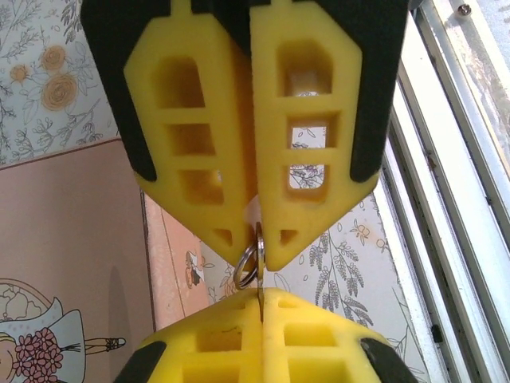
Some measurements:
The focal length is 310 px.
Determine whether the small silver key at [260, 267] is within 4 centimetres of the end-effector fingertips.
yep

